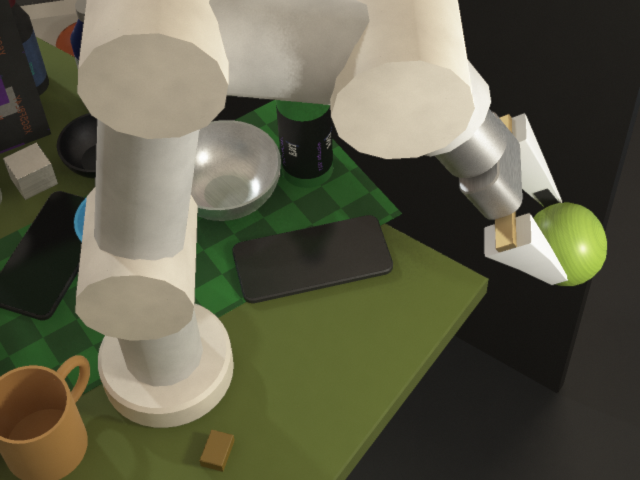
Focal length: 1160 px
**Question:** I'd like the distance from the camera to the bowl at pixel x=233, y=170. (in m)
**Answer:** 1.28 metres.

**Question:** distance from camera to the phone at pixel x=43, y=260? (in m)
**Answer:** 1.21 metres.

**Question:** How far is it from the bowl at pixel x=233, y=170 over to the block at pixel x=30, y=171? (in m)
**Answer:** 0.22 metres.

